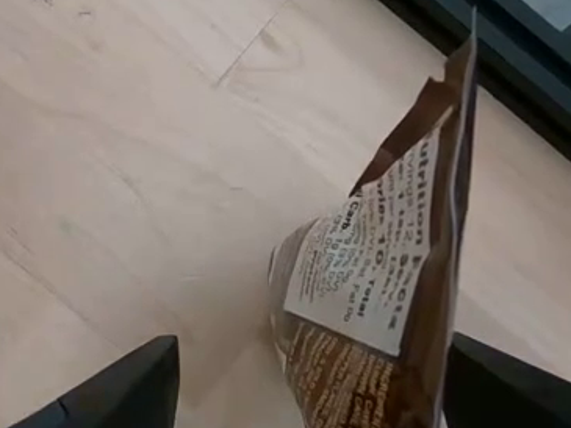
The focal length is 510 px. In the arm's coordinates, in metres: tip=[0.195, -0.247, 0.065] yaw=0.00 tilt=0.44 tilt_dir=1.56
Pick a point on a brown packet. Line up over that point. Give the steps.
Brown packet: pixel (365, 266)
Going straight down, the gripper lands at: (305, 354)
Gap right in the image ≈ 0.010 m
Gap up in the image ≈ 0.018 m
Image right, in the arm's axes = (cos(yaw), sin(yaw)) = (cos(0.00), sin(0.00)) = (1.000, 0.000)
Image up, in the arm's axes = (-sin(yaw), cos(yaw)) = (0.000, 1.000)
Move = gap right * image right + gap up * image up = 0.010 * (1.000, 0.000) + 0.018 * (0.000, 1.000) = (0.010, 0.018) m
Target = tip + move = (0.195, -0.247) + (0.010, 0.018) = (0.205, -0.229) m
Length of the move = sqrt(0.010^2 + 0.018^2) = 0.021 m
Lined up before moving (within 0.02 m)? 0.021 >= 0.02, so no
